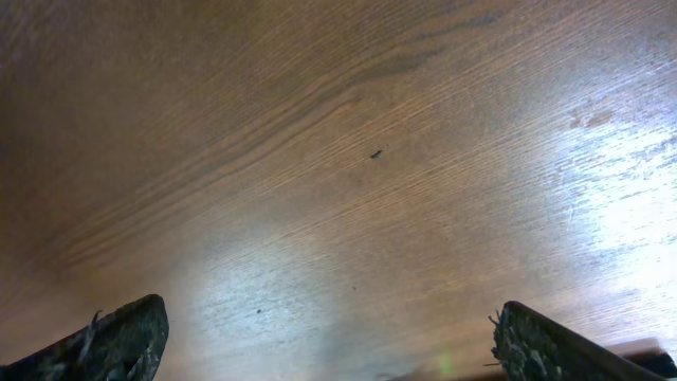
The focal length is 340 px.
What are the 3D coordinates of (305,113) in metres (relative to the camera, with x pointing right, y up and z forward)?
(-0.022, 0.055, 0.252)

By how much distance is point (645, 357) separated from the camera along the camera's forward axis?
0.969 feet

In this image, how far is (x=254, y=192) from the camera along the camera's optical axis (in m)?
0.293

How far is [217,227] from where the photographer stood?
31.8 centimetres

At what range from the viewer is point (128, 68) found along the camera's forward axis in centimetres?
26.2

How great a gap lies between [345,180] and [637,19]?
200 mm

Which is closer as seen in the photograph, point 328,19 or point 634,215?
point 328,19

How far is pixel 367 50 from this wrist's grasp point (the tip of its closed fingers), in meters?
0.182

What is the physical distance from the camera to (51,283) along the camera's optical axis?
41.0cm

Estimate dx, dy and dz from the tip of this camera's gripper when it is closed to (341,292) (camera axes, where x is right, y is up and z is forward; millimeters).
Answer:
(6, -63, 233)

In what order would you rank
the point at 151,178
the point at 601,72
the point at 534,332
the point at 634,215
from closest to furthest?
the point at 534,332
the point at 601,72
the point at 634,215
the point at 151,178

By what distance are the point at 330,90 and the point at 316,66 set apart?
1.9 cm

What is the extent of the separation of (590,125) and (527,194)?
0.059 m

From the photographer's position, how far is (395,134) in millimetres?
247

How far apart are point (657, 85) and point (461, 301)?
207 millimetres

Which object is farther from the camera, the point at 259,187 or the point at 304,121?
the point at 259,187

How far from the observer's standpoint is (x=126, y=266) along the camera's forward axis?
14.50 inches

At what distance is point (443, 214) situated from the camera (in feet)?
0.883

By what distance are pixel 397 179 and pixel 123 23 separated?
0.759ft

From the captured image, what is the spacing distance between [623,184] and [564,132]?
0.058 metres

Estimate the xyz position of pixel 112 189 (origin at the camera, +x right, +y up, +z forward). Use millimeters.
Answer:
(-211, -1, 322)

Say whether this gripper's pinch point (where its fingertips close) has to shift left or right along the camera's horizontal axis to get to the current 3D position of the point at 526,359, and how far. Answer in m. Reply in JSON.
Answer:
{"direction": "right", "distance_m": 0.046}

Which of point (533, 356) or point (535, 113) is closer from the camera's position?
point (533, 356)

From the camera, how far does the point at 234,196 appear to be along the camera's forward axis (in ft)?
0.979

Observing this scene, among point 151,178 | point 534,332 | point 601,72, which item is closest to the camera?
point 534,332

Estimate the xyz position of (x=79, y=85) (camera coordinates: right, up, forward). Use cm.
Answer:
(-20.9, 8.5, 27.8)

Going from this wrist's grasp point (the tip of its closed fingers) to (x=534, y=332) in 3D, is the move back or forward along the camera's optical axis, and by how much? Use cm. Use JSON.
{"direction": "back", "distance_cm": 1.7}
